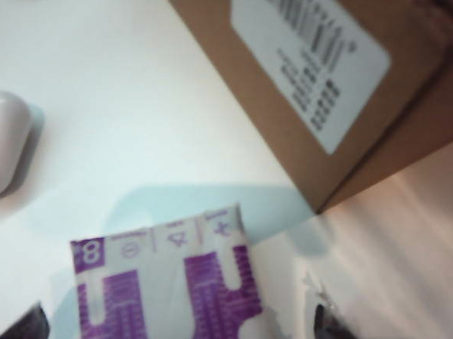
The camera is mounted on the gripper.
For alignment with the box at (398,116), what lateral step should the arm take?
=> right: 4.7 cm
